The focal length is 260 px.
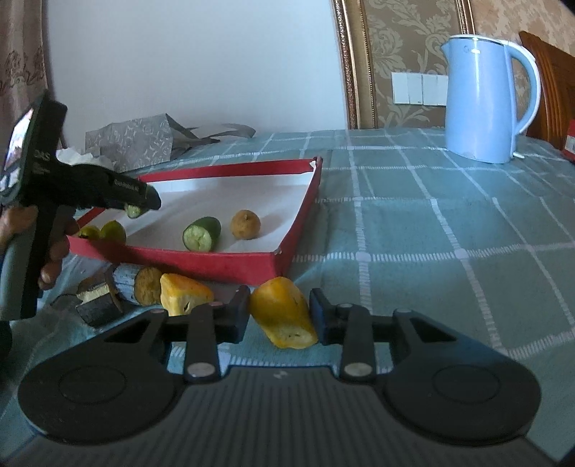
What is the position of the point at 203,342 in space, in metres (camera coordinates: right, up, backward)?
(-0.022, -0.033, -0.069)

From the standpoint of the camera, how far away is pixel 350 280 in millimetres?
196

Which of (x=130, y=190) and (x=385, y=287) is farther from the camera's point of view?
(x=130, y=190)

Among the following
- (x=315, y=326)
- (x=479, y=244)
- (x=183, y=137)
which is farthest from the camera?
(x=183, y=137)

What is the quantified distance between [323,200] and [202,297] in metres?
0.190

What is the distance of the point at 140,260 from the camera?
227 millimetres

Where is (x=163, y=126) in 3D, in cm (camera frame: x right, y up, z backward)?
(-26.8, 23.5, -54.7)

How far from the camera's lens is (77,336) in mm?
169

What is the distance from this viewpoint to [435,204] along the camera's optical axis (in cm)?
26.7

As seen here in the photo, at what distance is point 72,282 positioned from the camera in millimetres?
240

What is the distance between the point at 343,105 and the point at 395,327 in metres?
0.779

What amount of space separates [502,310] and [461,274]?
0.158 feet

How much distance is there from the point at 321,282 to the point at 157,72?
92.6 cm

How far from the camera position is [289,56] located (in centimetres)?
68.3

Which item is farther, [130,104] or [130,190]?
[130,104]

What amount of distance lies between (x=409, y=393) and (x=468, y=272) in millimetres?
180

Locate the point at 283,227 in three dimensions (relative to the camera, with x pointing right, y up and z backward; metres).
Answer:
(0.003, 0.000, -0.267)

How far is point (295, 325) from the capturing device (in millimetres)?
122

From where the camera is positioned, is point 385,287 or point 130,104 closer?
point 385,287

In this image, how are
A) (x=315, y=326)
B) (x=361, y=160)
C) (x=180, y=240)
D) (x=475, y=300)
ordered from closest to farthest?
(x=315, y=326) < (x=475, y=300) < (x=180, y=240) < (x=361, y=160)

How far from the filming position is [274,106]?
772mm

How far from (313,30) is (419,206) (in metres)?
0.663

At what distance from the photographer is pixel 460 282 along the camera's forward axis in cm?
16.9
